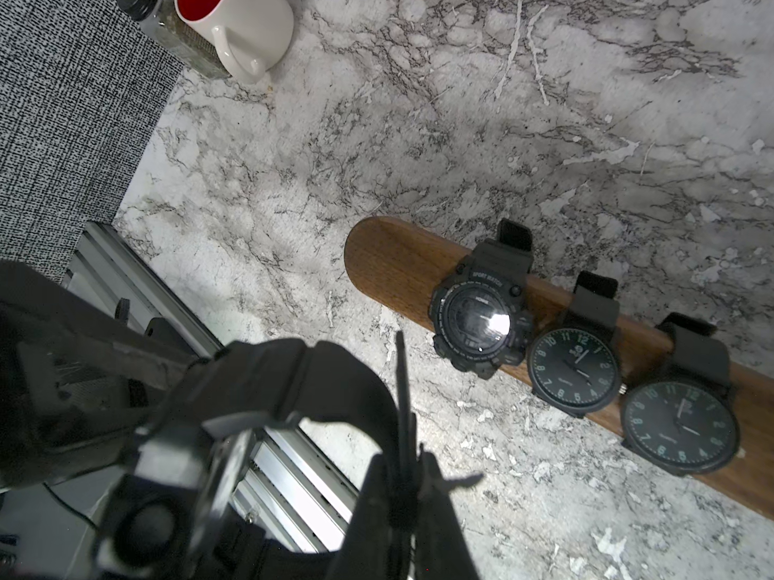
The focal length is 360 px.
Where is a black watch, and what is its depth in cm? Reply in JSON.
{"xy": [478, 314], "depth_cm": 18.1}
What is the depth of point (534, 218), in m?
0.274
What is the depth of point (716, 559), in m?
0.208
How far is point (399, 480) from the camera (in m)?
0.087
